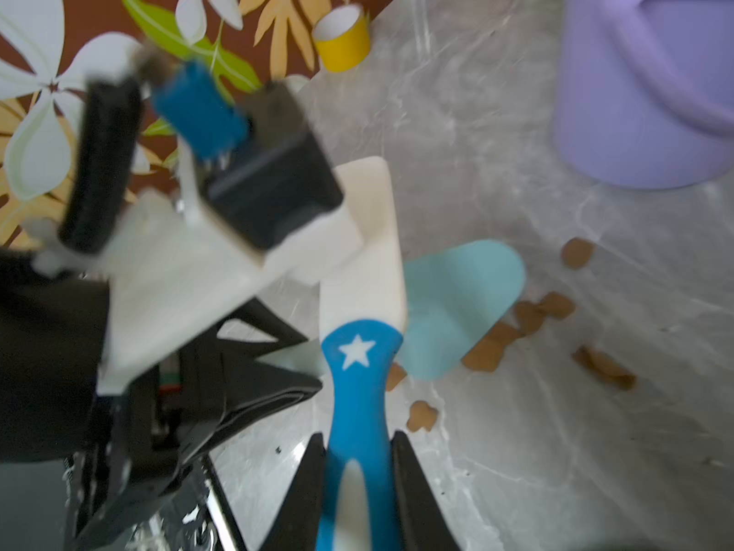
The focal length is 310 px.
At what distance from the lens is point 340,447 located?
8.2 cm

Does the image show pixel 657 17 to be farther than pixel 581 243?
No

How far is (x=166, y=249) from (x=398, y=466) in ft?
0.276

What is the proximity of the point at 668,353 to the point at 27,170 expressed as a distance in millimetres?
720

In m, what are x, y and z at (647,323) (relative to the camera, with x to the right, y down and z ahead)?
(0.223, 0.035, 0.257)

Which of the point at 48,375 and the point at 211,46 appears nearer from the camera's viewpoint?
the point at 48,375

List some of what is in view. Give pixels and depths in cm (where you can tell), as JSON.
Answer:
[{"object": "brush", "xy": [360, 267], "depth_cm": 12.1}, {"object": "hand trowel", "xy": [464, 306]}]

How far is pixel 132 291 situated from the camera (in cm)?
9.0

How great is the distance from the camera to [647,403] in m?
0.237

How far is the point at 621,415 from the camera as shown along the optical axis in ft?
0.781

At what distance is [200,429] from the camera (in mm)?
101

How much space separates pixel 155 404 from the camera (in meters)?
0.090

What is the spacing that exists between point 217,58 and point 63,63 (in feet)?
0.630

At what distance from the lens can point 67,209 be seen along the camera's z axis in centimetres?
6.8

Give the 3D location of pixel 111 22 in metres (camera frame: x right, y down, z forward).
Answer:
(-0.324, -0.298, 0.374)

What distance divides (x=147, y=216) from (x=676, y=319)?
350 mm

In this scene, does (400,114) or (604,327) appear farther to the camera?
(400,114)

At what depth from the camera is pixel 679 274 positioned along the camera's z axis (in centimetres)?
26.5
